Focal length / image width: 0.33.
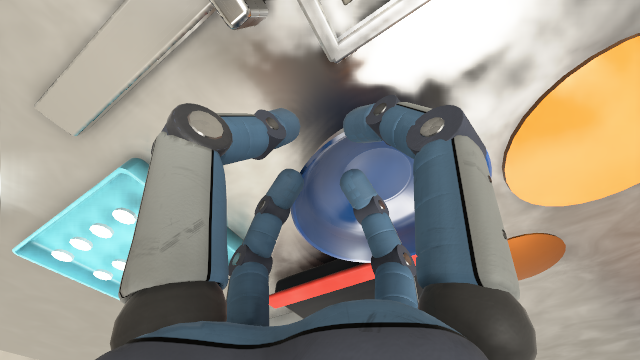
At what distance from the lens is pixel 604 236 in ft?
0.873

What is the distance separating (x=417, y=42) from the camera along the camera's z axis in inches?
6.00

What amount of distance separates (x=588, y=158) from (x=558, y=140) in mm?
35

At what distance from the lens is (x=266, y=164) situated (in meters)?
0.211

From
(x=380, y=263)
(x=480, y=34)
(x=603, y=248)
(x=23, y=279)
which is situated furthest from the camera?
(x=23, y=279)

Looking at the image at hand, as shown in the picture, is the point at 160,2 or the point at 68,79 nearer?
the point at 160,2

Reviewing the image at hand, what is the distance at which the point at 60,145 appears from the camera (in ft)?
0.658

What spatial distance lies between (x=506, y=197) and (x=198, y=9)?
0.301m

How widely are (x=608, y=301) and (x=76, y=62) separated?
27.36 inches

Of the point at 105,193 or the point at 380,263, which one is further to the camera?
the point at 105,193

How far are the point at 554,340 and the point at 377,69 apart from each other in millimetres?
642

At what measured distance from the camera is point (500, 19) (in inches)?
5.69

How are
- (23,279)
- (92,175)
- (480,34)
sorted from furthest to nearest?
(23,279) > (92,175) > (480,34)

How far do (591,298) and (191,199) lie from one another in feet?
1.853

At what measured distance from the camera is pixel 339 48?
0.137 metres

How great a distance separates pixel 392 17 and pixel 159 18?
13.6 centimetres

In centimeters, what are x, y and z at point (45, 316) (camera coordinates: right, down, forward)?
(-48.4, 24.1, 40.4)

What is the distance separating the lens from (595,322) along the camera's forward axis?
1.315ft

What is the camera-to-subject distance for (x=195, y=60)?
160mm

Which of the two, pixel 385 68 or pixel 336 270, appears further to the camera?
pixel 336 270

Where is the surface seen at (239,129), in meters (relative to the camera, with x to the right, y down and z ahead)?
(-0.028, -0.018, 0.080)

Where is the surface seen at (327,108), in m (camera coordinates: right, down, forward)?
(0.006, -0.056, 0.179)

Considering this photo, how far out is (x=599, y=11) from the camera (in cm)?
14.2
